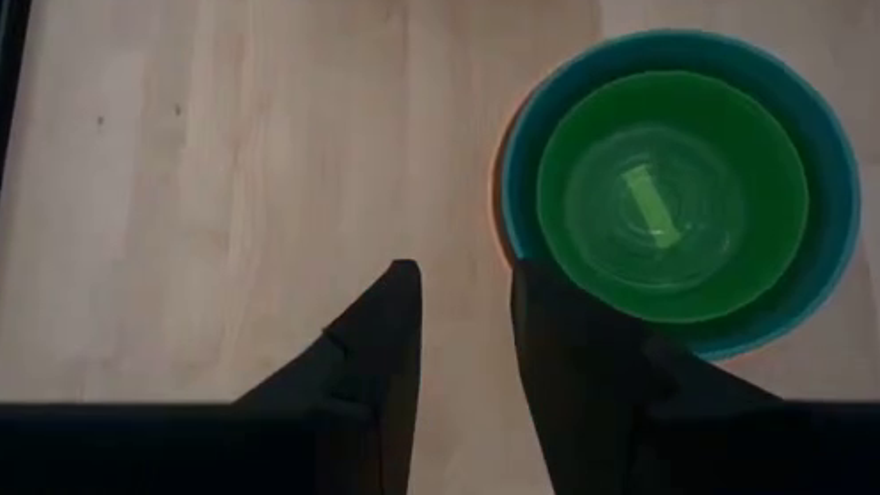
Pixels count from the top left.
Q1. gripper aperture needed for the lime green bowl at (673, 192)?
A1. Roughly 119 millimetres.

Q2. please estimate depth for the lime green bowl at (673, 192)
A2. 298 millimetres, roughly.

